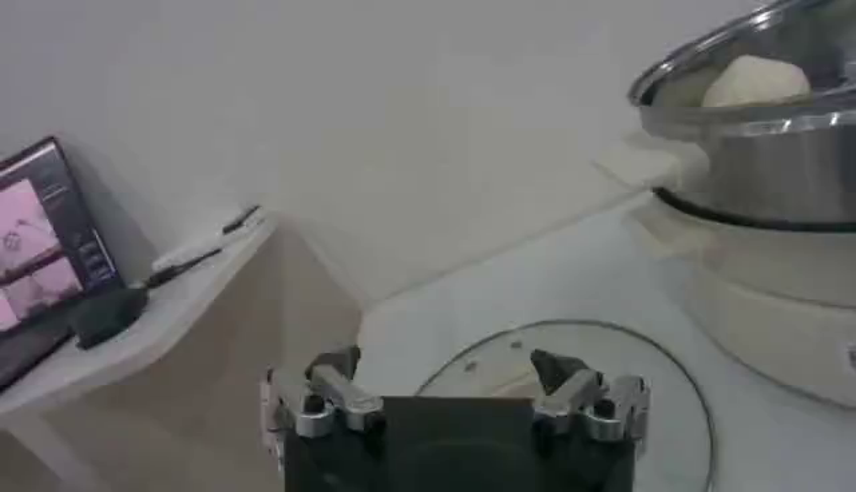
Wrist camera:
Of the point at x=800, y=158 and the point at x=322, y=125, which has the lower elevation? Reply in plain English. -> The one that's lower is the point at x=800, y=158.
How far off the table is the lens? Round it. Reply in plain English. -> The lens's height over the table is 32 centimeters.
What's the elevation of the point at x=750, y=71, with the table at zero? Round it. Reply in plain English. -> The point at x=750, y=71 is 19 centimeters above the table.
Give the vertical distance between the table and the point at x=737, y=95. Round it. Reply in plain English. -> The point at x=737, y=95 is 18 centimeters above the table.
